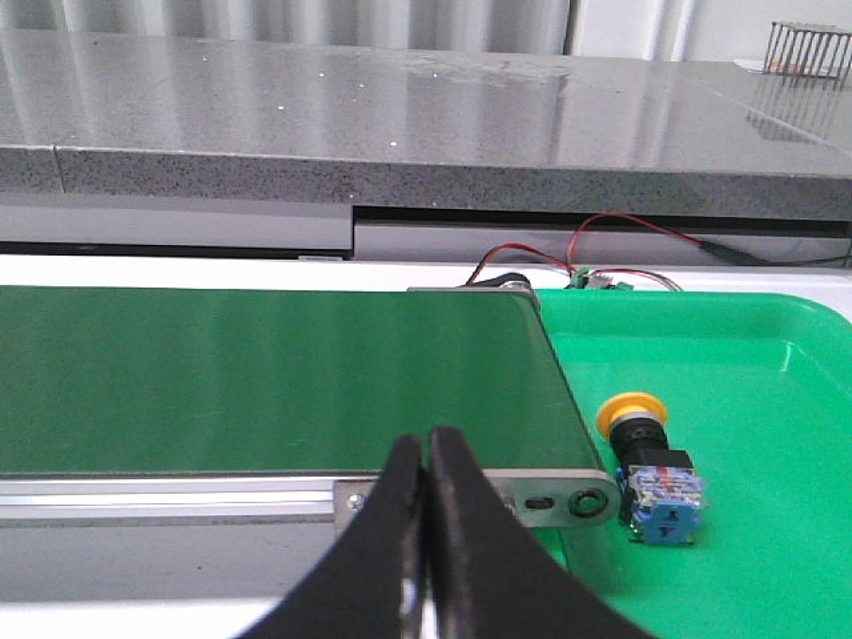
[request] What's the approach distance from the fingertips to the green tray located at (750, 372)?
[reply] About 30.4 centimetres.
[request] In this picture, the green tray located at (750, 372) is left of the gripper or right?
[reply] For the green tray located at (750, 372), it's right.
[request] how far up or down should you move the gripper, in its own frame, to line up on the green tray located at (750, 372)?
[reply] Go 12.8 centimetres down.
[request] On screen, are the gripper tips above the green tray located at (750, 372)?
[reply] No.
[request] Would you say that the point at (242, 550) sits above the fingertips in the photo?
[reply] No.
